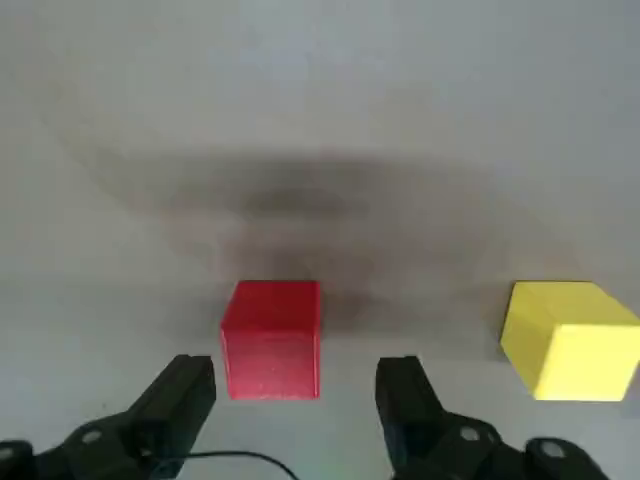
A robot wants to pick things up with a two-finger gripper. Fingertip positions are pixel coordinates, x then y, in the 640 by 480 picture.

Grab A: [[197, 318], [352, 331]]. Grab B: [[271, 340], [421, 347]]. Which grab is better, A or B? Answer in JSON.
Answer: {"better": "A", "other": "finger_hits_object"}

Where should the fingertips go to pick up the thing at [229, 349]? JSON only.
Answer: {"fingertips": [[215, 329], [338, 331]]}

